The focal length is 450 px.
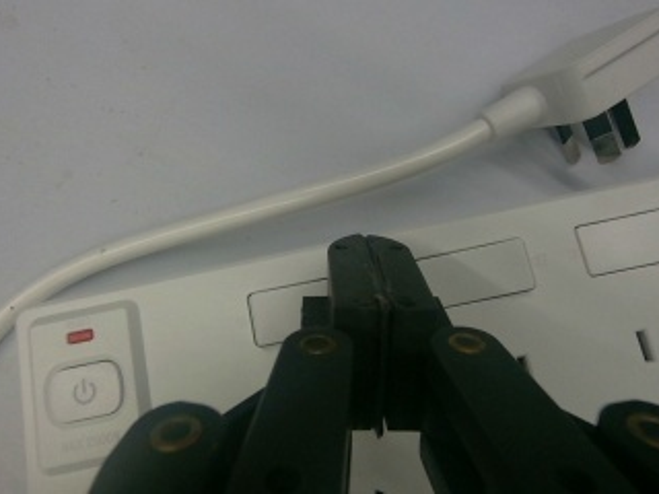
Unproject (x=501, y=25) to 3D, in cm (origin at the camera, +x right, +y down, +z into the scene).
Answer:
(6.0, -7.8, 15.7)

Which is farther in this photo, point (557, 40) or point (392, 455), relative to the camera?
point (557, 40)

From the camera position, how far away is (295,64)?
15.6 cm

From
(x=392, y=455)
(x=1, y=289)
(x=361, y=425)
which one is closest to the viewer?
(x=361, y=425)

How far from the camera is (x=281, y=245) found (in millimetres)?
144

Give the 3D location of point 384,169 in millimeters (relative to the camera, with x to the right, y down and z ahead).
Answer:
(15, -22, 125)

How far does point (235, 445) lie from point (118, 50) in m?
0.15

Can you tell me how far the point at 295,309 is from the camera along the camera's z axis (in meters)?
0.11

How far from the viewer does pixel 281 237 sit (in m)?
0.14

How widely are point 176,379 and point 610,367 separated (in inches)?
4.24

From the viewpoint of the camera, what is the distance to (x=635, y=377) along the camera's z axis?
109 millimetres

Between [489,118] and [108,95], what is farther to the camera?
[108,95]

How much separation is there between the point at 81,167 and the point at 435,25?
133 mm

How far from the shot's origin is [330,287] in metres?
0.08

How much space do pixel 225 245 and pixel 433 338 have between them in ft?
0.29

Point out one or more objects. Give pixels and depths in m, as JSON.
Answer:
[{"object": "white plug", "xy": [600, 66], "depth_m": 0.113}, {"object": "power button", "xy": [83, 394], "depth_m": 0.111}]

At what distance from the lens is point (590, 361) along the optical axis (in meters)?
0.11

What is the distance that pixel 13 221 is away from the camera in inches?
5.81
